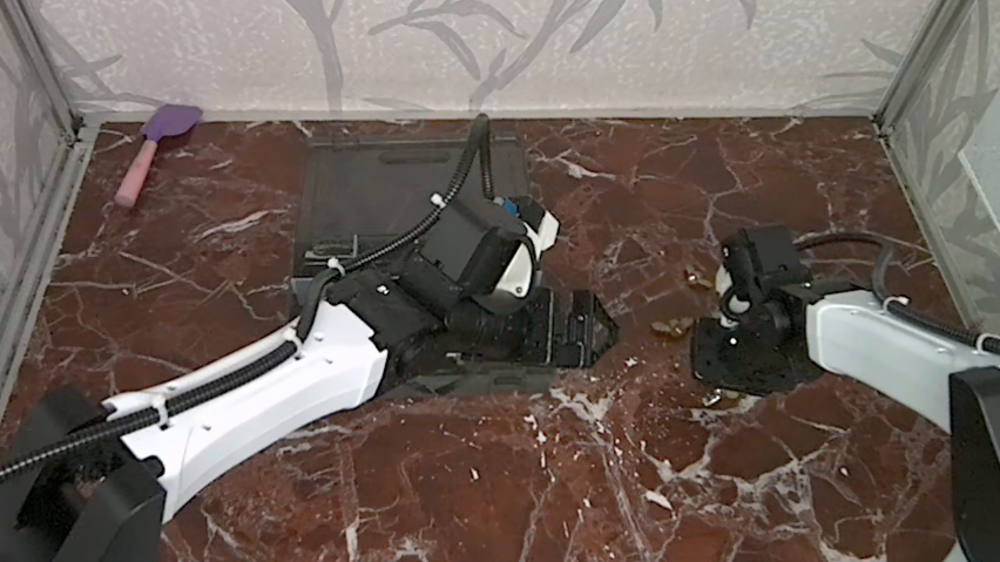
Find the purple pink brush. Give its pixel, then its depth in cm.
(170, 121), 124.9 cm
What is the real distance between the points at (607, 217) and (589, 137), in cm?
14.6
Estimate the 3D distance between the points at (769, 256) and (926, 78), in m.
0.580
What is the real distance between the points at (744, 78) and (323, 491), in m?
0.817
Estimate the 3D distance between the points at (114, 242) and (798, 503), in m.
0.856
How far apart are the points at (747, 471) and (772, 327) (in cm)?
27.5
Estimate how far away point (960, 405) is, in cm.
50.5
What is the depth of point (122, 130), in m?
1.238
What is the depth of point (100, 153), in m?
1.212
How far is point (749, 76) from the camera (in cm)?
125.3
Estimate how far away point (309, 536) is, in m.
0.870
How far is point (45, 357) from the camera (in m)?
0.999
